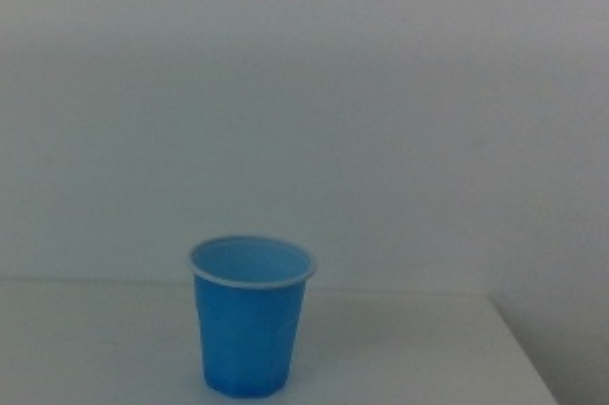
(1) Estimate the physical length of the cup from the picture. (Unit: centimeters)
Solution: 9.4 cm
(2) How much distance separates the camera from the cup, in centimeters?
Solution: 52.9 cm
(3) What's the grasp width for the cup, in centimeters?
Solution: 5.5 cm
